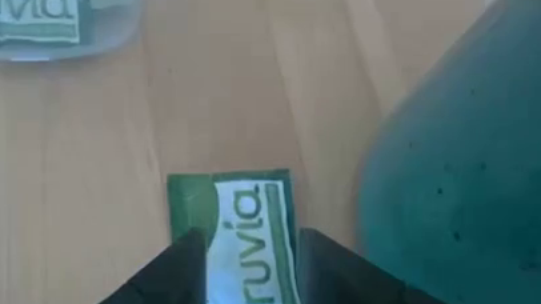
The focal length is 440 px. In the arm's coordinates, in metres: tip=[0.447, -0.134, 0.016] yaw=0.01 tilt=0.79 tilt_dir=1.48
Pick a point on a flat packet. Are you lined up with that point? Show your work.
Flat packet: pixel (237, 255)
Spot straight below the gripper: (237, 277)
Gap right in the image ~ 0.001 m
Gap up in the image ~ 0.007 m
Image right, in the arm's axes = (cos(yaw), sin(yaw)) = (cos(0.01), sin(0.01)) = (1.000, 0.010)
Image up, in the arm's axes = (-sin(yaw), cos(yaw)) = (-0.010, 1.000)
Move = gap right * image right + gap up * image up = 0.001 * (1.000, 0.010) + 0.007 * (-0.010, 1.000) = (0.001, 0.007) m
New position = tip + move = (0.447, -0.134) + (0.001, 0.007) = (0.448, -0.127) m
Length of the move = sqrt(0.001**2 + 0.007**2) = 0.007 m
Lined up (within 0.02 m)? 0.007 < 0.02, so yes
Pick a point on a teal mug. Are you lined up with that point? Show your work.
Teal mug: pixel (488, 188)
Spot straight below the gripper: (237, 277)
Gap right in the image ~ 0.036 m
Gap up in the image ~ 0.004 m
Image right, in the arm's axes = (cos(yaw), sin(yaw)) = (cos(0.01), sin(0.01)) = (1.000, 0.010)
Image up, in the arm's axes = (-sin(yaw), cos(yaw)) = (-0.010, 1.000)
Move = gap right * image right + gap up * image up = 0.036 * (1.000, 0.010) + 0.004 * (-0.010, 1.000) = (0.036, 0.004) m
New position = tip + move = (0.447, -0.134) + (0.036, 0.004) = (0.483, -0.130) m
Length of the move = sqrt(0.036**2 + 0.004**2) = 0.036 m
Lined up (within 0.02 m)? 0.036 >= 0.02, so no
